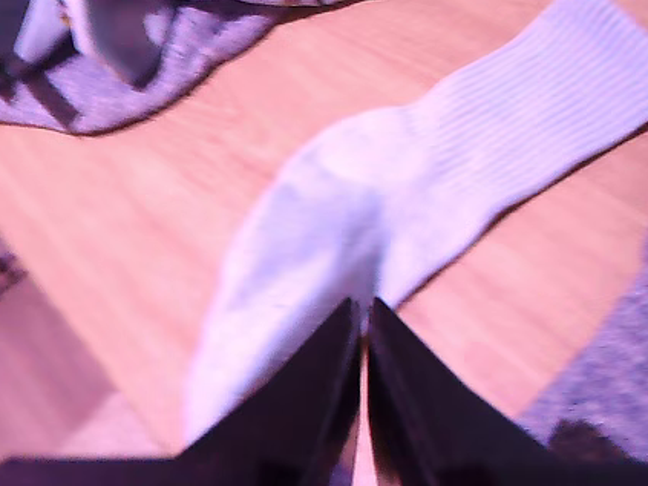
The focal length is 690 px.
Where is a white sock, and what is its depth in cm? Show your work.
Location: (397, 186)
Edge pixels: (205, 328), (633, 22)
Span in the image = sqrt((633 - 205)^2 + (328 - 22)^2) = 526 px
Physical span ≈ 19.9 cm
Depth = focal length * physical span / span in the image = 690 * 19.9 / 526 = 26.1 cm
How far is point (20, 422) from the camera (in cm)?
117.2
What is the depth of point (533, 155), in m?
0.266
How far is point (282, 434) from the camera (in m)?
0.083
